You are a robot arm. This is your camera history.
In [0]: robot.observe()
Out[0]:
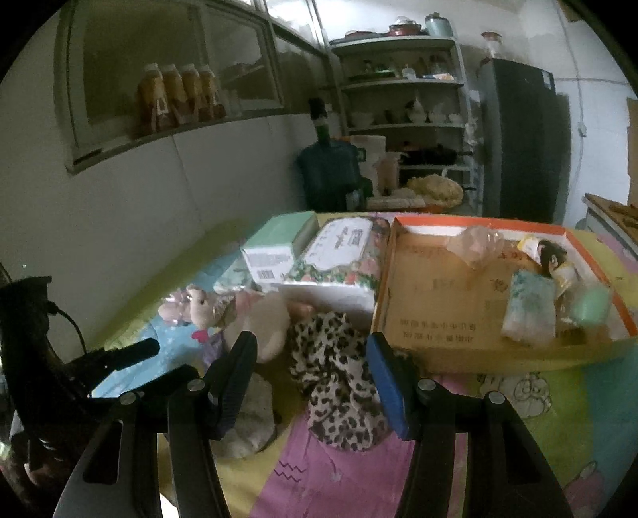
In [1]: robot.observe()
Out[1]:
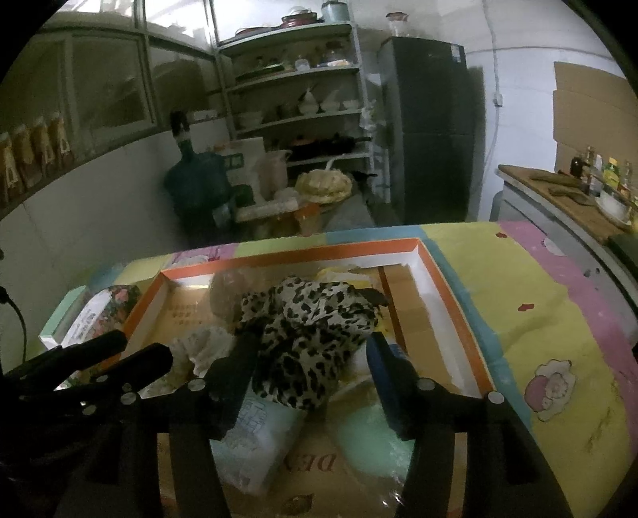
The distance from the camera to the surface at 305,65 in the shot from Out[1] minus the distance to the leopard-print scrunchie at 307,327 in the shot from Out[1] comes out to 1257 mm.
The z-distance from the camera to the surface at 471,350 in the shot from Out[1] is 128 mm.
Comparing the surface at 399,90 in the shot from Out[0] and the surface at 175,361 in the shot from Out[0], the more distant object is the surface at 399,90 in the shot from Out[0].
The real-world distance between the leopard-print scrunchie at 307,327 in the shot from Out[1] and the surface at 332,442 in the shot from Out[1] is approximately 74 mm.
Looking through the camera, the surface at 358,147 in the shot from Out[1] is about 1702 mm away.
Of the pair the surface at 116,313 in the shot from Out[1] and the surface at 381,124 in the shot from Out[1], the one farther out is the surface at 381,124 in the shot from Out[1].
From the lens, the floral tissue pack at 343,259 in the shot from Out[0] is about 214 mm away.
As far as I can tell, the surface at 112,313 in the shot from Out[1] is 179 mm from the camera.
